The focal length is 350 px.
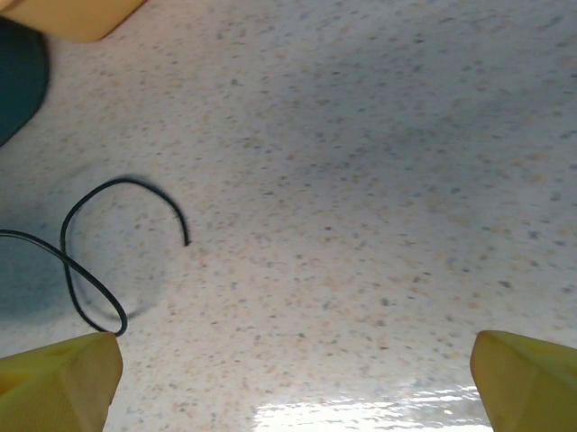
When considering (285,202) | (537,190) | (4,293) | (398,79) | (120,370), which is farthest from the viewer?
(4,293)

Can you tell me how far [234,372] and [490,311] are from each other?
0.133m

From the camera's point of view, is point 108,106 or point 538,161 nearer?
point 538,161

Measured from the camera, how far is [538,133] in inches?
5.55

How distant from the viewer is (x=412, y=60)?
16.1cm

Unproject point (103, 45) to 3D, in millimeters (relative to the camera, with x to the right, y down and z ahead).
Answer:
(-131, -123, 246)

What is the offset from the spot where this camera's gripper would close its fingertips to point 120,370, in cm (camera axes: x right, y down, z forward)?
(-4.8, 0.7, 0.2)

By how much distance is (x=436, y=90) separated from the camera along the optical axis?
0.157 m

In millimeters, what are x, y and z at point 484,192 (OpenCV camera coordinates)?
(82, -12, 148)

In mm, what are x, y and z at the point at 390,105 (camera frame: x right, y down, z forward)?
(47, -54, 165)

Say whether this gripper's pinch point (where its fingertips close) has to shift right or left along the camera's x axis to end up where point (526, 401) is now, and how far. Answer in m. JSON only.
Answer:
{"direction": "right", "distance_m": 0.048}

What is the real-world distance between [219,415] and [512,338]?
0.171m

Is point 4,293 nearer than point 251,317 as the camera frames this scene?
No

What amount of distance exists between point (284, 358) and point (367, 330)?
48mm

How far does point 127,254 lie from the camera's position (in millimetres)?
231

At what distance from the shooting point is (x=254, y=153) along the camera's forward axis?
194mm

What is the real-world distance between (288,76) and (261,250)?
9.4cm

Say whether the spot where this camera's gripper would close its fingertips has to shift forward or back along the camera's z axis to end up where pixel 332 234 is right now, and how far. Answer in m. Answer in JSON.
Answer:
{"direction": "forward", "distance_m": 0.082}

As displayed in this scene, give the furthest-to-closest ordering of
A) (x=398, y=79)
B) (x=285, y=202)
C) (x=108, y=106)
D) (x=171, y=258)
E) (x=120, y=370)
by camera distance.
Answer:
(x=108, y=106)
(x=171, y=258)
(x=285, y=202)
(x=398, y=79)
(x=120, y=370)

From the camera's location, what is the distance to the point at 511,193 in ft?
0.473

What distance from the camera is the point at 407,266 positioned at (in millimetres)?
160

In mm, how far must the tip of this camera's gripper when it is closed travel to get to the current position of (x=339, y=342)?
86

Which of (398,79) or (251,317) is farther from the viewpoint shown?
(251,317)

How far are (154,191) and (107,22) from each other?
11.5 cm

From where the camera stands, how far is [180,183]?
0.215 meters

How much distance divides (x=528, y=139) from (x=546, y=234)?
3.9 centimetres

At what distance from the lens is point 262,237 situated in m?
0.191
